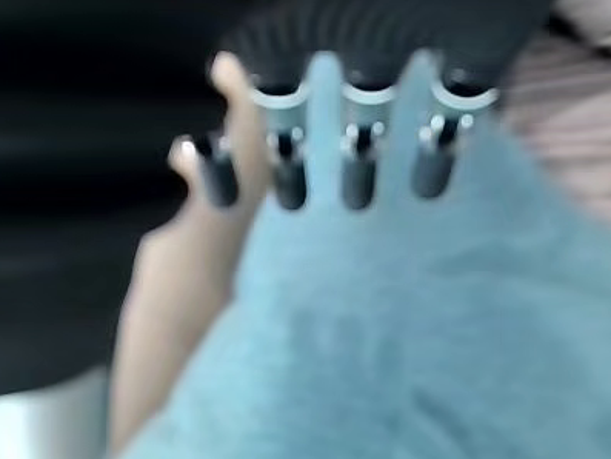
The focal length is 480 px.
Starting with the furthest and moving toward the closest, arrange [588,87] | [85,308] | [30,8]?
1. [588,87]
2. [85,308]
3. [30,8]

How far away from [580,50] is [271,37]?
0.644 metres

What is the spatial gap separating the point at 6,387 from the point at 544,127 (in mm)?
620

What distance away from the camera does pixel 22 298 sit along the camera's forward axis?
75mm

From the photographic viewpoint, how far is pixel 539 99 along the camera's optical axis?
603 mm

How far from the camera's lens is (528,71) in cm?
63.4

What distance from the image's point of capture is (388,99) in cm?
12.8

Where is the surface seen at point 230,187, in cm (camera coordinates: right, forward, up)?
(-2.5, 16.4, 1.4)

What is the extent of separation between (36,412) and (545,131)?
0.612 m

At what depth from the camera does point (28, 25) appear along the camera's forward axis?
0.056 metres

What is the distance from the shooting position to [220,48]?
0.236ft

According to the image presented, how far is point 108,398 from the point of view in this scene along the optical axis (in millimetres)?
101

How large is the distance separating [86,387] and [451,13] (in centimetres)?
9.1

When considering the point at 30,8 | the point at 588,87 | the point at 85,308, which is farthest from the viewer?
the point at 588,87

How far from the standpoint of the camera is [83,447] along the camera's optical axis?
3.79 inches

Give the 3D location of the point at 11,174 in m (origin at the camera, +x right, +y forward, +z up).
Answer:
(-0.038, 0.066, 0.007)

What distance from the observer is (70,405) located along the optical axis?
0.290 ft

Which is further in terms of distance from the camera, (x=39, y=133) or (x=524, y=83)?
(x=524, y=83)

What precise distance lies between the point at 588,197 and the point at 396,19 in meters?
0.513

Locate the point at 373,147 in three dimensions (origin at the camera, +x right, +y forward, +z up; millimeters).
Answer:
(20, 147, 25)

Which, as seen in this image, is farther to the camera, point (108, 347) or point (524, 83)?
point (524, 83)

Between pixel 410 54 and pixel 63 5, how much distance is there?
0.061m

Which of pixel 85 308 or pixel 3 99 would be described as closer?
pixel 3 99
